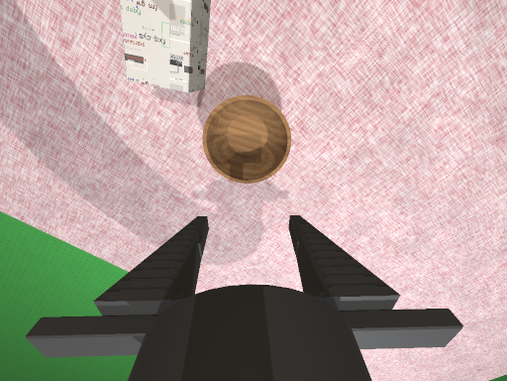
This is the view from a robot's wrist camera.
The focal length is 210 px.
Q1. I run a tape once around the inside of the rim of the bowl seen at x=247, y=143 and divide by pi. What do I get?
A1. Around 0.10 m.

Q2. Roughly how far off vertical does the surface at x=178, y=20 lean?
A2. Around 90°.

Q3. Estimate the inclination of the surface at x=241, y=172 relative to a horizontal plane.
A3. Around 65°.

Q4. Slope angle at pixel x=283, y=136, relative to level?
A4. Around 65°.

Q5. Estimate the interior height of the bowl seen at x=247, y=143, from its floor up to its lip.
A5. Around 0.04 m.

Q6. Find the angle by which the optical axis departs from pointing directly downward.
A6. Around 28°.

